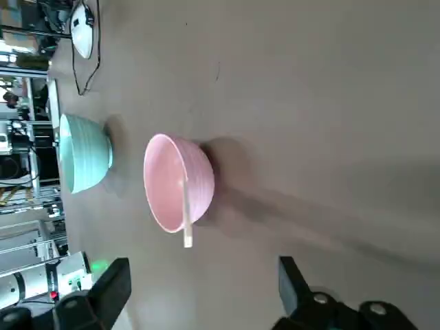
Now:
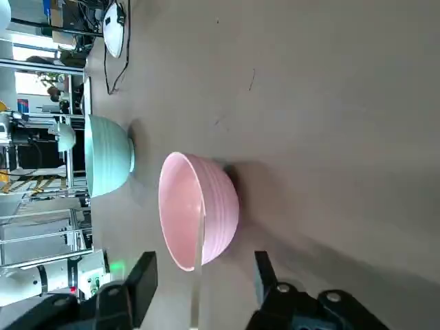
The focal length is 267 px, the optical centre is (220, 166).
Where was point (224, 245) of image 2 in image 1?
[204, 209]
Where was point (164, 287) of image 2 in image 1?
[151, 267]
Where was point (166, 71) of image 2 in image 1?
[140, 68]
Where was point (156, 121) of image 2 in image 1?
[133, 115]
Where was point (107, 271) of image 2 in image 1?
[88, 271]
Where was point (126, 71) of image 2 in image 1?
[97, 72]
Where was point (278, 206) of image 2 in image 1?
[246, 170]
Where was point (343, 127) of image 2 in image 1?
[287, 101]
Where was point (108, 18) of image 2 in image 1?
[77, 19]
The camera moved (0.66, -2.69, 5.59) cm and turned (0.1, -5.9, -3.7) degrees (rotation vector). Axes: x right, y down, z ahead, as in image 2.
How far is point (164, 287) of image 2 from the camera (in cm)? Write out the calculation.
In image 1: (151, 267)
Lens distortion: small
Corrected for the turn = (151, 267) rotated by (-0.1, 5.9, 3.7) degrees = (173, 262)
Shift in y = 262 - 287 = -25 px
Pixels from centre = 262 - 166 = 96 px
Depth = (focal length · move down - pixels from centre · move ahead) / shift = (267 · (-2.69) - 96 · 5.59) / (-25) = (-718.23 - 536.64) / (-25) = -1254.87 / (-25) = 50.2 cm
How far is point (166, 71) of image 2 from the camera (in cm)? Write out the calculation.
In image 1: (140, 68)
Lens distortion: small
Corrected for the turn = (140, 68) rotated by (-0.1, 5.9, 3.7) degrees = (175, 67)
Shift in x = 175 - 166 = 9 px, too small to triangulate
Depth ≈ 44.4 cm
